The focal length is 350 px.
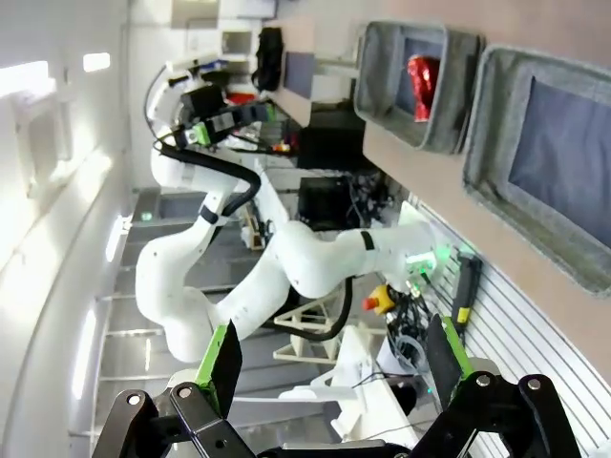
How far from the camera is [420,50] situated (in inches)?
24.22

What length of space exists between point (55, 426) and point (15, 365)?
2.191 feet

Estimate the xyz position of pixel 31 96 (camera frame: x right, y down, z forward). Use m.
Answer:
(-2.135, -1.104, 1.973)

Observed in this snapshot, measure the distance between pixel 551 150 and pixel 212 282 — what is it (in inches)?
183.05

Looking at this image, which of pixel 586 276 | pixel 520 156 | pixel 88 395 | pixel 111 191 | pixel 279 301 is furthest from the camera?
pixel 111 191

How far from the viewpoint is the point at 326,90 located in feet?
8.93

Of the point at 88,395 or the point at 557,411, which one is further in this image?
the point at 88,395

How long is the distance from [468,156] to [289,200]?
2.55 meters

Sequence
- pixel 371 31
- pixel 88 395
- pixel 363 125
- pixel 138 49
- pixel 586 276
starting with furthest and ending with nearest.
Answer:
pixel 138 49 → pixel 88 395 → pixel 363 125 → pixel 371 31 → pixel 586 276

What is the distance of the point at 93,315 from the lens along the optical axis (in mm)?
3022

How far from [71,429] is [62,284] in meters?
1.24

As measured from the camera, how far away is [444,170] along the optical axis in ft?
2.00

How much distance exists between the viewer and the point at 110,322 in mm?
3377

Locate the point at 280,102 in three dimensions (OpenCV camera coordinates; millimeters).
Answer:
(-154, -865, 2131)

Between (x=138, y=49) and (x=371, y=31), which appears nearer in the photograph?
(x=371, y=31)

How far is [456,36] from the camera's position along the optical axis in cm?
43.7

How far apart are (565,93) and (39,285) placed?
115.89 inches

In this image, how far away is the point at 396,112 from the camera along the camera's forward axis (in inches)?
28.68

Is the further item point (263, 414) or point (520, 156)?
point (263, 414)

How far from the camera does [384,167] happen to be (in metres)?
0.82

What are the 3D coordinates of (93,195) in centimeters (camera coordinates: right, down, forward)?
(-225.8, -45.9, 327.3)

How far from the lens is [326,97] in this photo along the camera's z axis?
2747 millimetres

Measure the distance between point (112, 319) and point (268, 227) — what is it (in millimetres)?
2404
